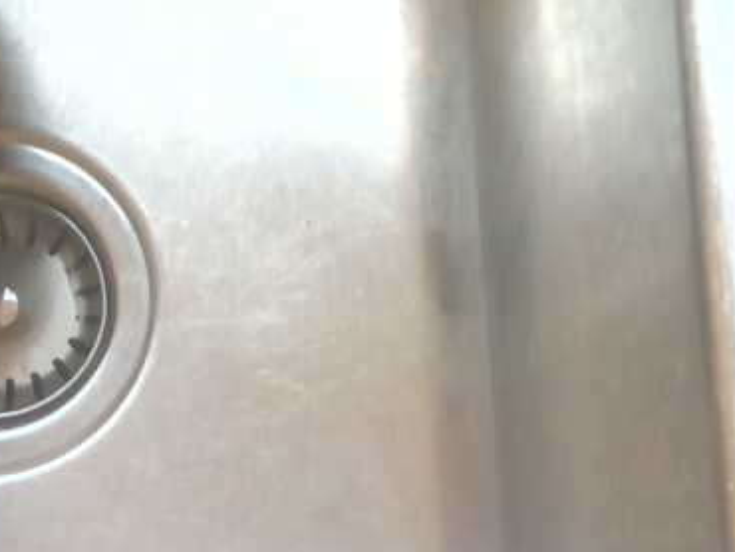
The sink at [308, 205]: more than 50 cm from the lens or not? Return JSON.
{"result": false}
